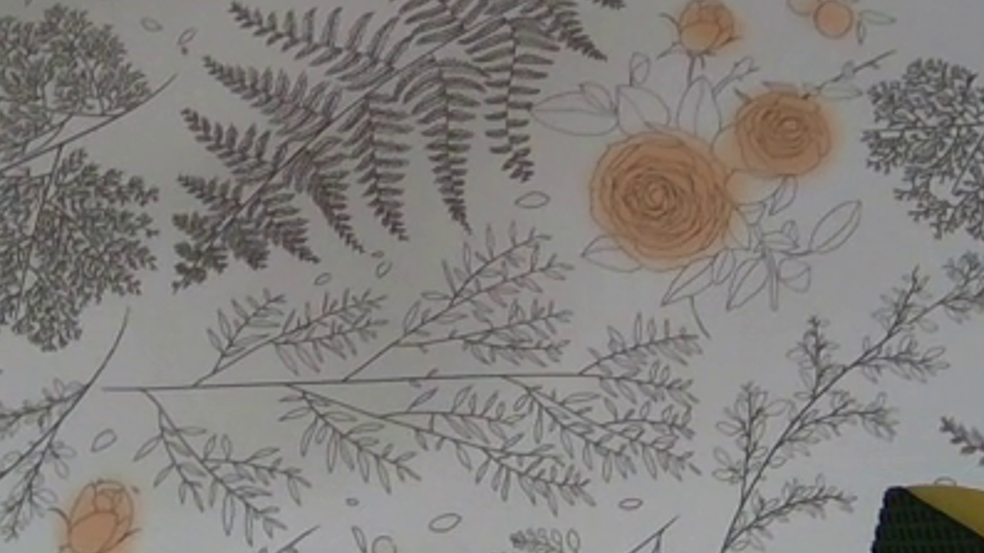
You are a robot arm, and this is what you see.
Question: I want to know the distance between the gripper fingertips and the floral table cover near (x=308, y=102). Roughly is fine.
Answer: I estimate 204mm.

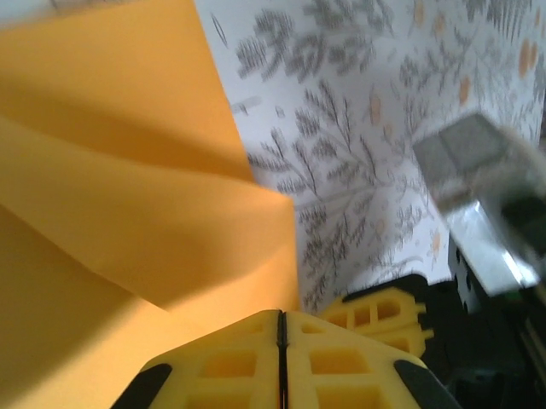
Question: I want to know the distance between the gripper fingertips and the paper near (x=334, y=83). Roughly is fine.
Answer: I estimate 107mm.

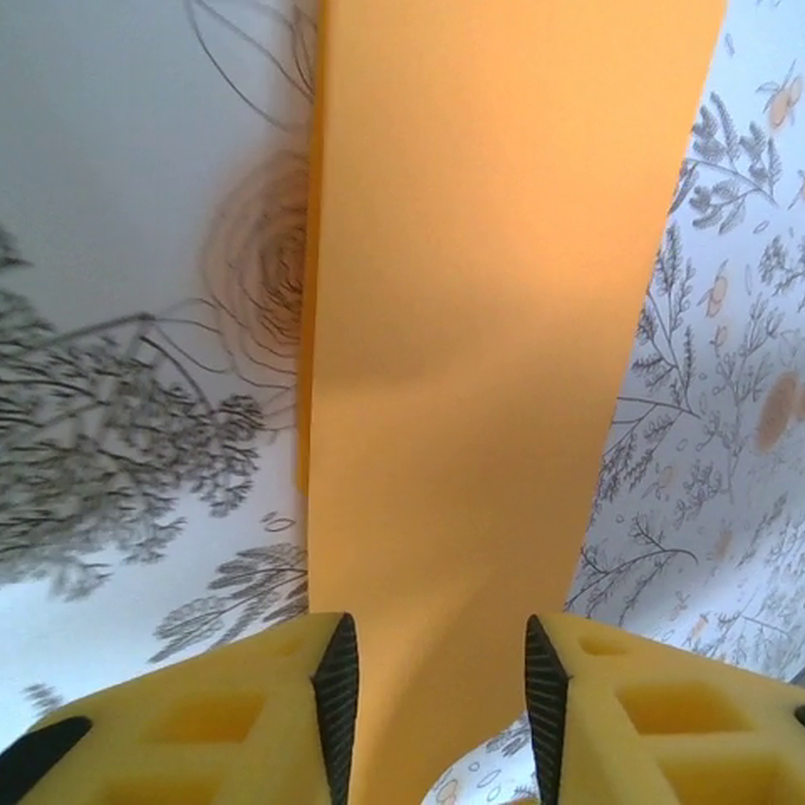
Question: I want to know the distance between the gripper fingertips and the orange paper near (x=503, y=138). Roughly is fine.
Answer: I estimate 96mm.

